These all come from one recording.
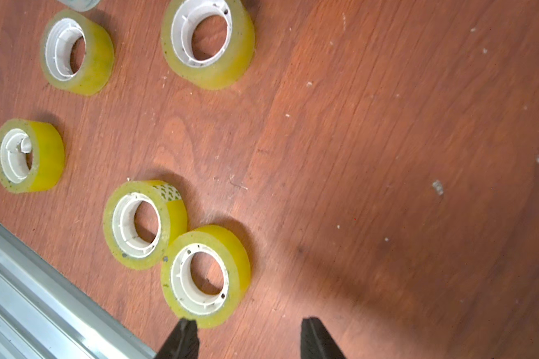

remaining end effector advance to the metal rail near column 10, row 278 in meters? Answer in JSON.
{"answer_m": 0.101}
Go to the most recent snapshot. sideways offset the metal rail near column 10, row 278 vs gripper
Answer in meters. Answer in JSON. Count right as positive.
{"right_m": -0.197}
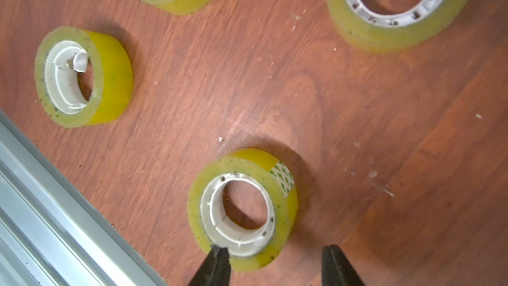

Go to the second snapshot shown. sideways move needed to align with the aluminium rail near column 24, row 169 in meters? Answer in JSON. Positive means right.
{"right_m": -0.172}
